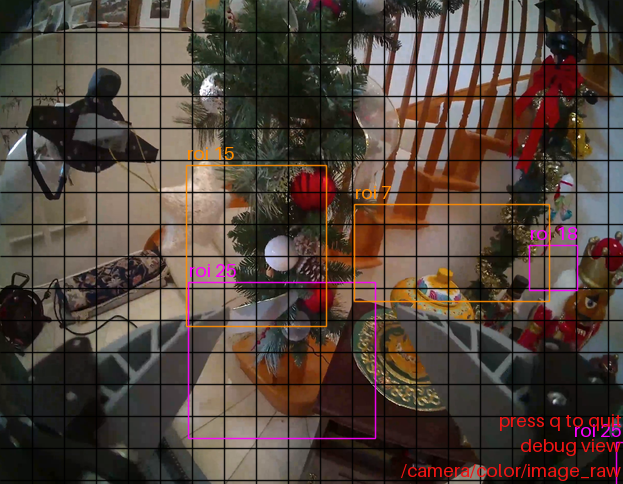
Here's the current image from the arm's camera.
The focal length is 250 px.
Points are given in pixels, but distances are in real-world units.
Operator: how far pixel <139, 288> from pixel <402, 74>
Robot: 1743 mm
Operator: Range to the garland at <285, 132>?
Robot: 398 mm
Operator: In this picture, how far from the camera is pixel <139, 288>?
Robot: 1430 mm
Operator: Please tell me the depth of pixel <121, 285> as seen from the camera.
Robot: 1352 mm
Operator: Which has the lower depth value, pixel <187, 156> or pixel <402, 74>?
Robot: pixel <402, 74>
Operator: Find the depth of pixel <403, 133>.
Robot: 947 mm
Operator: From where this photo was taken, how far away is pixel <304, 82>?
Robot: 379 mm
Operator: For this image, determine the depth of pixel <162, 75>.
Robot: 1272 mm
